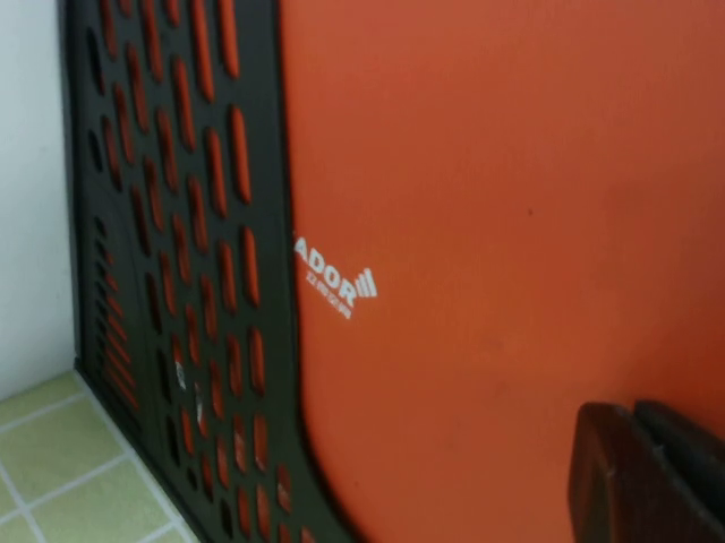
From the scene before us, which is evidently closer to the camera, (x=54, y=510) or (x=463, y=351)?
(x=463, y=351)

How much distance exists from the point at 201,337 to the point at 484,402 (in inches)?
5.29

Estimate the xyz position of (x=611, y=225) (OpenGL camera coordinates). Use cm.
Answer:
(3.8, 0.8, -10.7)

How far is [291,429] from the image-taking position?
0.707 ft

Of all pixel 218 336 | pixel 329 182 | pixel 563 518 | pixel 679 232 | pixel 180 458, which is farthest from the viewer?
pixel 180 458

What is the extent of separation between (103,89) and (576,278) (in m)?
0.197

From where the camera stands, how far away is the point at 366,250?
0.517 ft

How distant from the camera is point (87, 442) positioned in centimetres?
36.4

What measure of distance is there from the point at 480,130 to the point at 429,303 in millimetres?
41

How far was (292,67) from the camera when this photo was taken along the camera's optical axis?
0.514ft

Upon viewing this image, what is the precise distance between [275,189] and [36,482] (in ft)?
0.818

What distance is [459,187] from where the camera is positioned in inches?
5.07

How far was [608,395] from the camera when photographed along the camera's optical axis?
0.387 ft

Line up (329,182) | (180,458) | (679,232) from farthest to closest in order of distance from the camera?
(180,458) > (329,182) > (679,232)

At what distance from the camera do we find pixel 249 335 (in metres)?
0.219

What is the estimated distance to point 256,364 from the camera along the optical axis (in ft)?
0.728

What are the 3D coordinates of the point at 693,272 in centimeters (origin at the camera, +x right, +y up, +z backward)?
(4.7, 0.1, -10.0)

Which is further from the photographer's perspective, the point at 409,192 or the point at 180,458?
the point at 180,458

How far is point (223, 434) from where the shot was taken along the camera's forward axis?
0.862 ft

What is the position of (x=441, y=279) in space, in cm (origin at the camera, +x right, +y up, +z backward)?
(1.6, 0.0, -14.1)

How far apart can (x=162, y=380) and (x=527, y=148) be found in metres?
0.224

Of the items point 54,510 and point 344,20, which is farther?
point 54,510

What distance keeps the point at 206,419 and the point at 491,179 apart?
0.609ft
